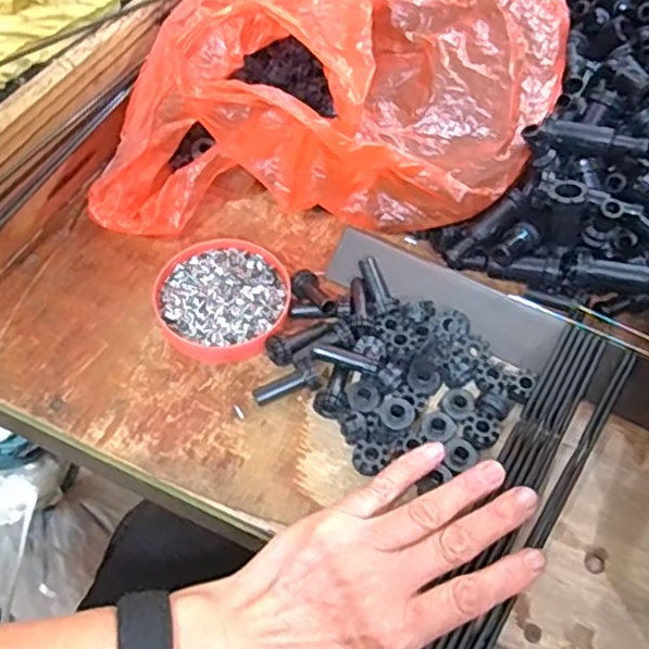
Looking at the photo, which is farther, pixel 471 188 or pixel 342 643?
pixel 471 188

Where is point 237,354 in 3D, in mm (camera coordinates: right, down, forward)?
(-51, 18, 409)

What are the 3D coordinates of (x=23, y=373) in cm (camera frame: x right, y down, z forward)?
(-17.4, 2.8, 40.4)

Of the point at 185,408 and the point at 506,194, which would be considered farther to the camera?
the point at 506,194

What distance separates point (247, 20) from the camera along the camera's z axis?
46.1 cm

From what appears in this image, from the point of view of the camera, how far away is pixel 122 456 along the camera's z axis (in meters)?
0.382

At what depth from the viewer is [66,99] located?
43.5 cm

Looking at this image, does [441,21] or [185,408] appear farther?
[441,21]

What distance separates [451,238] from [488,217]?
2.7 centimetres

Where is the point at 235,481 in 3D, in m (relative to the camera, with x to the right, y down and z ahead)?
(-0.047, 0.083, 0.372)

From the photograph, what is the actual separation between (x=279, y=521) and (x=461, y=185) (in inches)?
8.84

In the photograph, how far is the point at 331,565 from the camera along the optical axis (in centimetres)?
32.9

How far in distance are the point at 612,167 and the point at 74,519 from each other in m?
0.488

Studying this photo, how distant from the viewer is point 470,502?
347 mm

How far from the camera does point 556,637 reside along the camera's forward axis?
0.333 metres

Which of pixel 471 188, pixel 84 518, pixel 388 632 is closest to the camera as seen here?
pixel 388 632

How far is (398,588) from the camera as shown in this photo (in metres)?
0.321

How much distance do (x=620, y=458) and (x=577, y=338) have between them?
7.0cm

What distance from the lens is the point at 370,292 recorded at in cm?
42.3

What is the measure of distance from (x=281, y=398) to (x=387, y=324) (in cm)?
7.8

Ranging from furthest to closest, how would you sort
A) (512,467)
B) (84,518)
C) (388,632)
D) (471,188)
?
(84,518)
(471,188)
(512,467)
(388,632)

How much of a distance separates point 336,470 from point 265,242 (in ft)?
0.550

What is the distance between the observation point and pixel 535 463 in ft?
1.209
